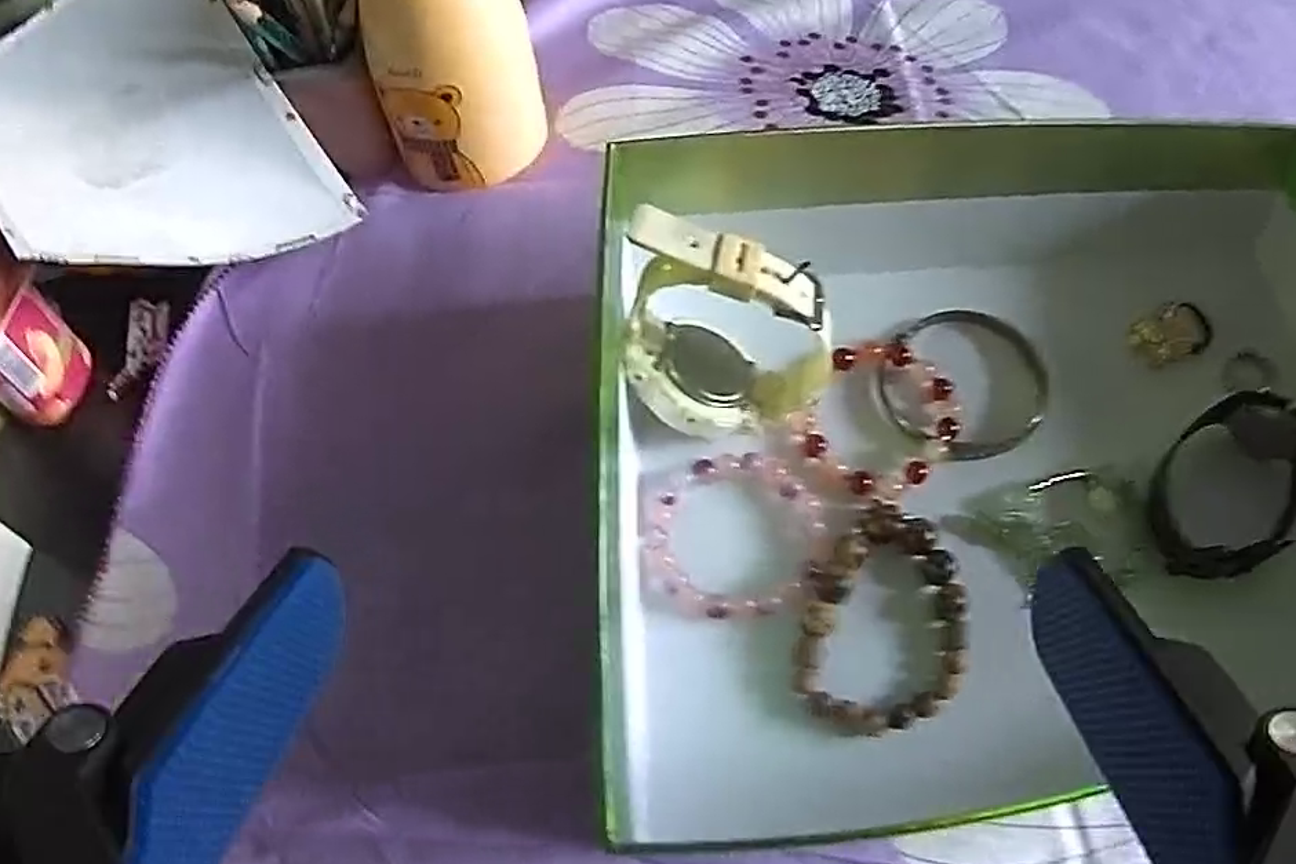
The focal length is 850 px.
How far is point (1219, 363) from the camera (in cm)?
28.0
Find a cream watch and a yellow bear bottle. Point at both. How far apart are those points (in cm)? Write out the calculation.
Cream watch: at (687, 374), depth ≈ 26.4 cm
Yellow bear bottle: at (443, 13), depth ≈ 29.7 cm
Offset in the image plane ≈ 16.1 cm
Depth offset = 29.7 - 26.4 = 3.3 cm
Distance = √(offset in the image plane² + depth offset²) = √(16.1² + 3.3²) = 16.4 cm
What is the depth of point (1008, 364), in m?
0.288
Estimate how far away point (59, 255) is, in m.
0.210
